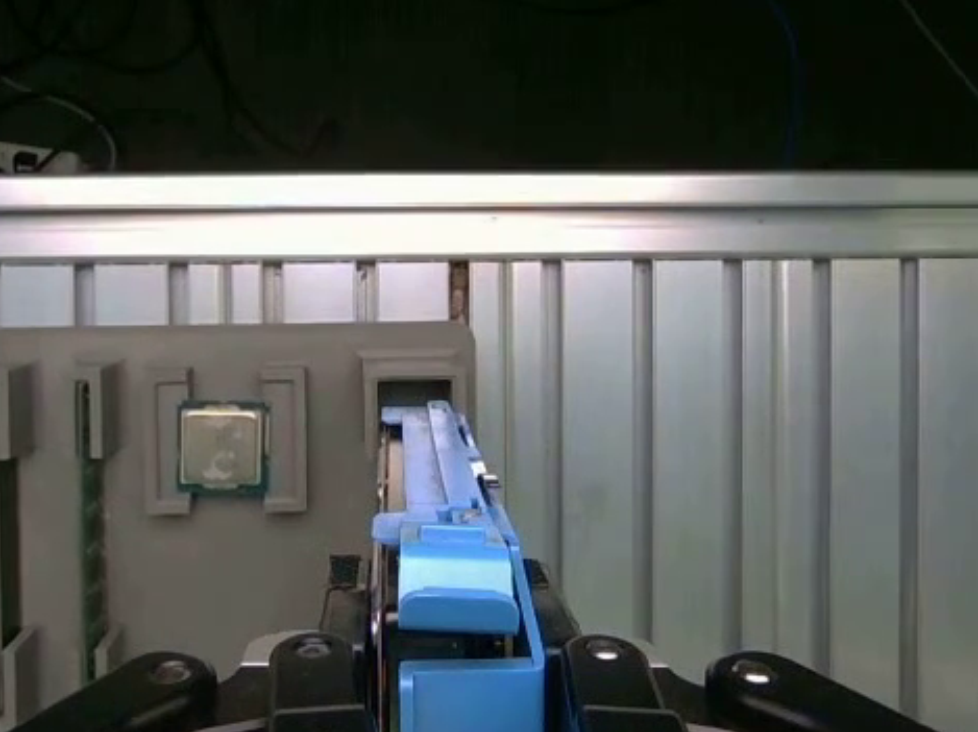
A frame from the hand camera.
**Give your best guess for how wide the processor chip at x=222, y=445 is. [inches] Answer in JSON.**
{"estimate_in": 1.4}

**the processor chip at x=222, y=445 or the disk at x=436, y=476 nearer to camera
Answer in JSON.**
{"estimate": "disk"}

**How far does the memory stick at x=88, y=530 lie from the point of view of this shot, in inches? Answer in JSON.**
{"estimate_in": 12.7}

